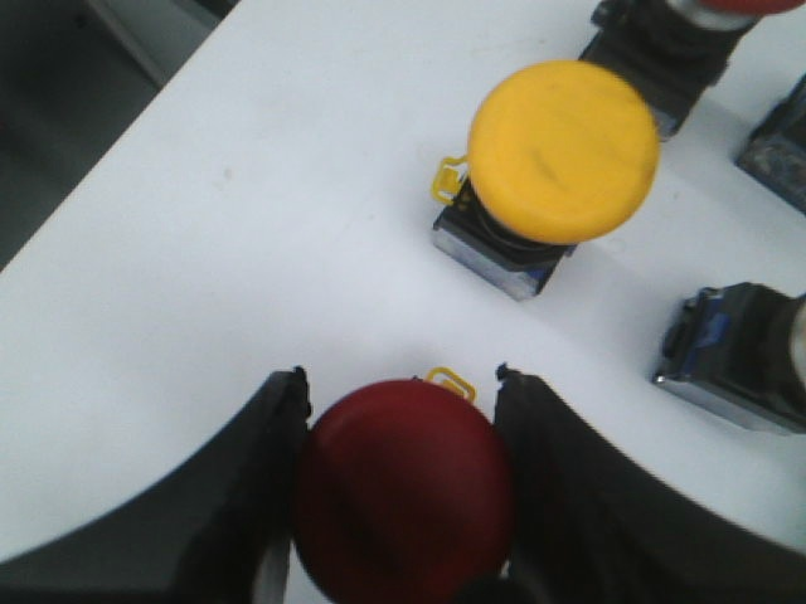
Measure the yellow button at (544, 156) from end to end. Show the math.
Actual span ≈ 3.8 cm
Endpoints: (469, 175), (654, 129)
Span in pixels = √((654 − 469)² + (175 − 129)²) = 191 px
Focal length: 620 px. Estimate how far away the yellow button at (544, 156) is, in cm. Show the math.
Depth = focal length × actual span ÷ span in pixels = 620 × 3.8 ÷ 191 = 12.3 cm
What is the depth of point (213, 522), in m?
0.069
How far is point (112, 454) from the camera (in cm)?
18.3
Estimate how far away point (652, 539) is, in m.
0.067
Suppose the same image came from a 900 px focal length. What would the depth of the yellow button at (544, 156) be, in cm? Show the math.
Depth = focal length × actual span ÷ span in pixels = 900 × 3.8 ÷ 191 = 17.9 cm
